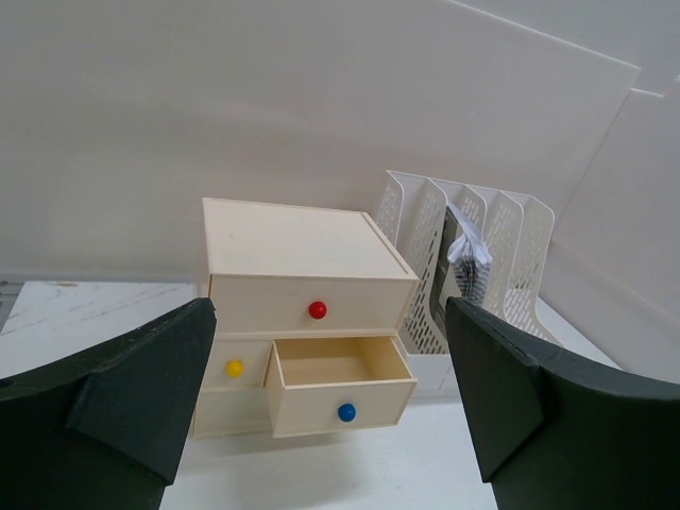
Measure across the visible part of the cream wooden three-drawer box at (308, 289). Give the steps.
True size ≈ 27.6 cm
Edge pixels: (303, 433), (311, 208)
Size in pixels = sqrt((311 - 303)^2 + (433 - 208)^2) = 225 px
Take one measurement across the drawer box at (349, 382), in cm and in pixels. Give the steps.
True size ≈ 16.0 cm
Edge pixels: (267, 389), (411, 377)
Size in pixels = sqrt((411 - 267)^2 + (389 - 377)^2) = 144 px
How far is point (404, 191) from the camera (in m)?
0.72
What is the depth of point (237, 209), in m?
0.51
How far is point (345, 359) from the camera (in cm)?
54.1
